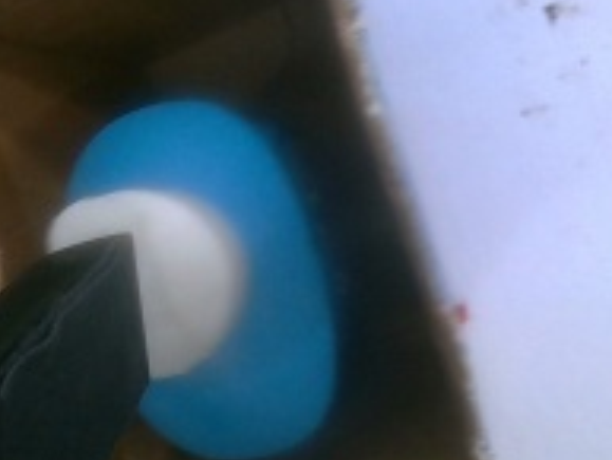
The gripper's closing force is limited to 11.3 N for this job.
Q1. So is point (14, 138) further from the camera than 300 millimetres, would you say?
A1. nope

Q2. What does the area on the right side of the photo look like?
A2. It is a flat, pale surface with a few small dark specks and a red mark.

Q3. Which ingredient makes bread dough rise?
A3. Yeast

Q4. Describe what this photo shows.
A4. A rounded blue object with a white round part on it sits in a dark, brownish space, seen up close. A dark gripper finger reaches in from the lower left and overlaps the white part. A pale surface with a rough edge fills the right side.

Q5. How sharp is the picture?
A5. The picture is blurry, with soft edges and little fine detail.

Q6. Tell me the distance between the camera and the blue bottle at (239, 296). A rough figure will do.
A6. Around 122 millimetres.

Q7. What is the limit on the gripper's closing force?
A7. The closing force is limited to 11.3 N.

